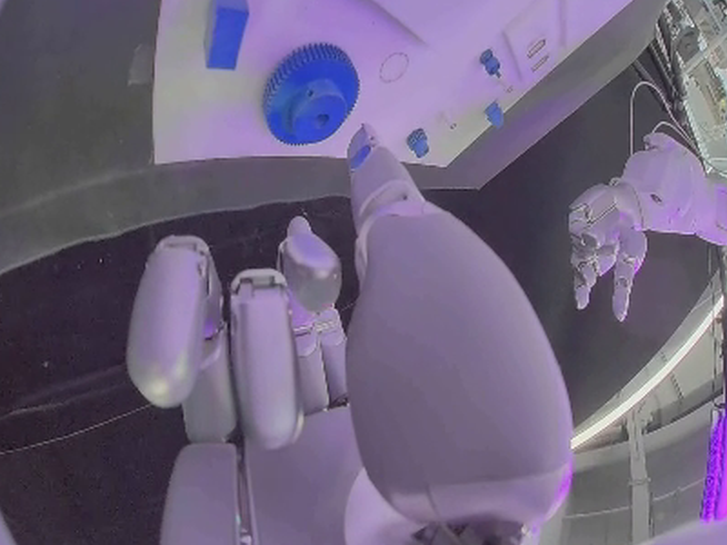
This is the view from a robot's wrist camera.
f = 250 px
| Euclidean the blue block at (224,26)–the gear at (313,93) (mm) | 62 |
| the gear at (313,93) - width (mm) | 58 |
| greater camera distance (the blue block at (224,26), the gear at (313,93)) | gear |
